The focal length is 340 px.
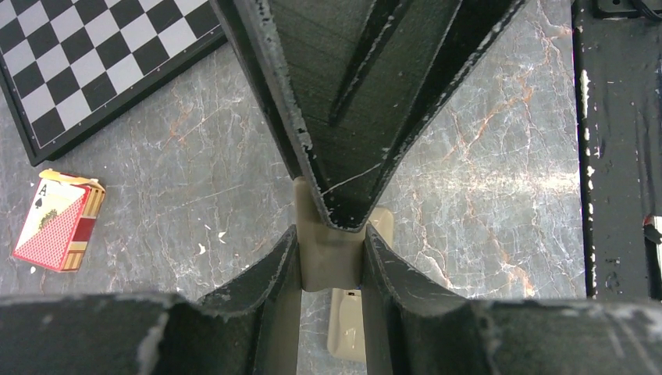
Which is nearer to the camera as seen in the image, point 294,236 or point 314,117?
point 314,117

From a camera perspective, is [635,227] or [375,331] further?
[635,227]

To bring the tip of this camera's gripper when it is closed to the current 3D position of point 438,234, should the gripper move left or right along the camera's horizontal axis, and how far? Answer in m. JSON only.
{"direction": "right", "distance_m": 0.094}

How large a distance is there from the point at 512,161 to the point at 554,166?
35 mm

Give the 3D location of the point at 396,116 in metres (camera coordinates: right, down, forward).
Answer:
(0.015, -0.019, 0.087)

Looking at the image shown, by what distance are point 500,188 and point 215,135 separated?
0.288m

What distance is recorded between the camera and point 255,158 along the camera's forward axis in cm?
34.7

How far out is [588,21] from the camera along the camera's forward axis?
313mm

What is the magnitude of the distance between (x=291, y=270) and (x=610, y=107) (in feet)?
1.118

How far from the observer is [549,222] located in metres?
0.291

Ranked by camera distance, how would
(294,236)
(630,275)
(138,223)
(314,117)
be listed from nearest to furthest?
1. (314,117)
2. (294,236)
3. (630,275)
4. (138,223)

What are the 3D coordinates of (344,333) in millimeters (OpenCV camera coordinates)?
(7, 121, 283)

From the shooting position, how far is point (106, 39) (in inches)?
14.99

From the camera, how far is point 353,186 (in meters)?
0.094

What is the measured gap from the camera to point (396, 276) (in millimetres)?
87

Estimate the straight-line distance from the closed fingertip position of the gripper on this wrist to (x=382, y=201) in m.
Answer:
0.175

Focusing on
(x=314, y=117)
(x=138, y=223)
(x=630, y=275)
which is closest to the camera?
(x=314, y=117)

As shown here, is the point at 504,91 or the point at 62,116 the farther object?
the point at 62,116

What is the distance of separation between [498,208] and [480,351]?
298 millimetres

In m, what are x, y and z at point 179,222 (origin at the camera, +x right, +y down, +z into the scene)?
(-0.163, 0.035, 0.349)

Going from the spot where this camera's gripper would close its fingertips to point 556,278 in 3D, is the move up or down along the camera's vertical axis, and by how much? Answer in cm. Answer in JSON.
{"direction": "down", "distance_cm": 5.7}

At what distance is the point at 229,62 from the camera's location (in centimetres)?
37.3

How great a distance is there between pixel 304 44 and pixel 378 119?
2.6 centimetres

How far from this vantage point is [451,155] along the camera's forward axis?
1.033 ft

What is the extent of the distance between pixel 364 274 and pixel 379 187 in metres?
0.035

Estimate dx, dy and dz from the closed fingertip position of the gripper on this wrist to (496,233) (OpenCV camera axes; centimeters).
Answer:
(14.3, 2.1, 14.7)

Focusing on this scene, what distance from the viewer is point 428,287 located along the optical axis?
80 millimetres
